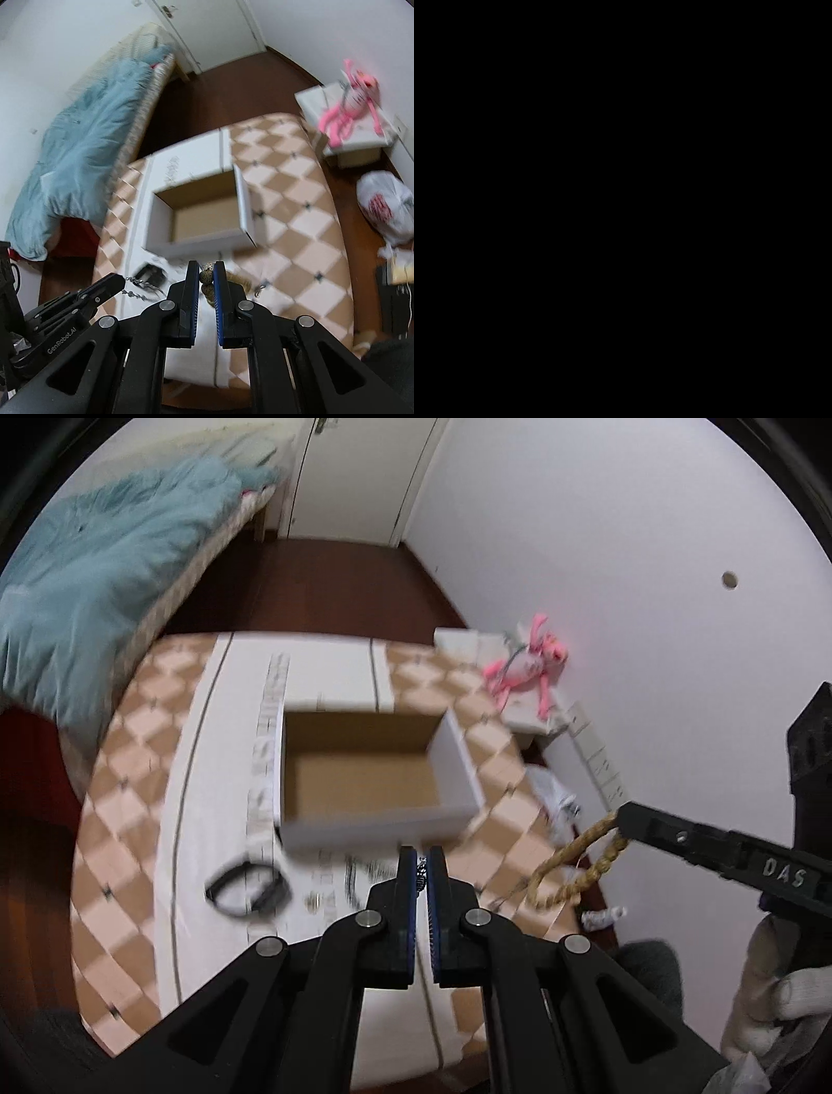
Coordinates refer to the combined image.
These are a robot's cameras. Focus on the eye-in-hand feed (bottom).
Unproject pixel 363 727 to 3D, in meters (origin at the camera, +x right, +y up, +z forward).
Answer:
(-0.057, 0.047, 0.332)

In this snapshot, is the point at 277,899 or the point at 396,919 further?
the point at 277,899

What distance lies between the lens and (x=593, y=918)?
75.7cm

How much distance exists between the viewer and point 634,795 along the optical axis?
0.712 meters

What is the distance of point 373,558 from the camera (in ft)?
5.976

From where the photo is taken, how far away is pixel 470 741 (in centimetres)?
43.2

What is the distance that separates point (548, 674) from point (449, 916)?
100.6 centimetres

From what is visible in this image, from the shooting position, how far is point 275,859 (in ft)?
0.884

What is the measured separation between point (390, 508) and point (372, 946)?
8.489 ft

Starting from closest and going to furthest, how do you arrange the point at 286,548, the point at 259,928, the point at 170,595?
the point at 259,928 → the point at 170,595 → the point at 286,548

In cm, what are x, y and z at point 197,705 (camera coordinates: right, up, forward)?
(-27.6, 8.3, 32.4)

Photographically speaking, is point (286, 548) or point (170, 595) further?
point (286, 548)

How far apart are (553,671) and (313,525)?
2045 mm

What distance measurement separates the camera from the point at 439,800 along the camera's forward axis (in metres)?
0.360

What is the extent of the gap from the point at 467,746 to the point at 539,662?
2.117 feet

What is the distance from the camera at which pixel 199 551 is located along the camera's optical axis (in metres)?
0.547

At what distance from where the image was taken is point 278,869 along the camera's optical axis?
0.243 metres
